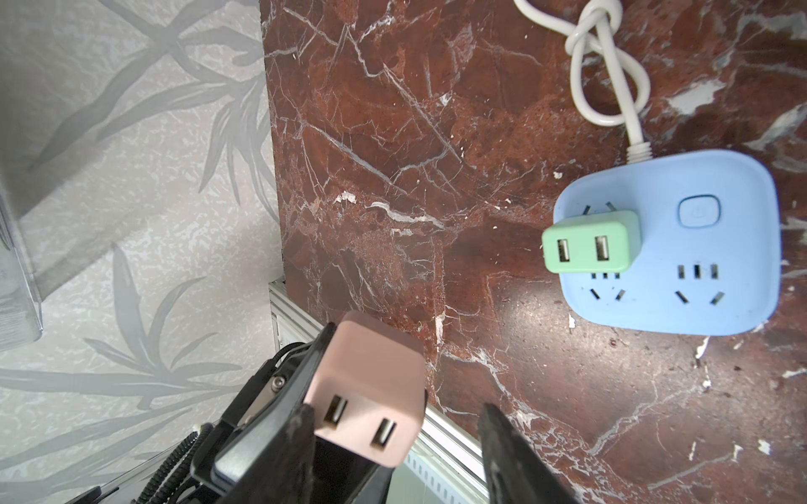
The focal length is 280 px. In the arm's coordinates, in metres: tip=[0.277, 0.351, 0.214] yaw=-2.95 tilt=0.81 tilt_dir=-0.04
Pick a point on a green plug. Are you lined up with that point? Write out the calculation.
Green plug: pixel (589, 244)
Spot straight below the gripper: (389, 416)
Gap right in the image ≈ 0.025 m
Gap up in the image ≈ 0.037 m
Image right, in the arm's axes = (cos(yaw), sin(yaw)) = (cos(-2.95), sin(-2.95)) = (-0.982, -0.190)
Image up, in the arm's axes = (-sin(yaw), cos(yaw)) = (0.190, -0.982)
Move = gap right * image right + gap up * image up = 0.025 * (-0.982, -0.190) + 0.037 * (0.190, -0.982) = (-0.018, -0.041) m
New position = tip + move = (0.277, 0.351) + (-0.018, -0.041) = (0.259, 0.310) m
Length of the move = sqrt((-0.018)^2 + (-0.041)^2) = 0.045 m
Lined up (within 0.02 m)? 0.045 >= 0.02, so no
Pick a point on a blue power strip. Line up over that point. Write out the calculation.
Blue power strip: pixel (699, 284)
Spot straight below the gripper: (389, 416)
Gap right in the image ≈ 0.072 m
Gap up in the image ≈ 0.015 m
Image right, in the arm's axes = (cos(yaw), sin(yaw)) = (cos(-2.95), sin(-2.95)) = (-0.982, -0.190)
Image up, in the arm's axes = (-sin(yaw), cos(yaw)) = (0.190, -0.982)
Move = gap right * image right + gap up * image up = 0.072 * (-0.982, -0.190) + 0.015 * (0.190, -0.982) = (-0.068, -0.028) m
New position = tip + move = (0.277, 0.351) + (-0.068, -0.028) = (0.209, 0.323) m
Length of the move = sqrt((-0.068)^2 + (-0.028)^2) = 0.074 m
Lined up already (within 0.02 m)? 0.074 >= 0.02, so no
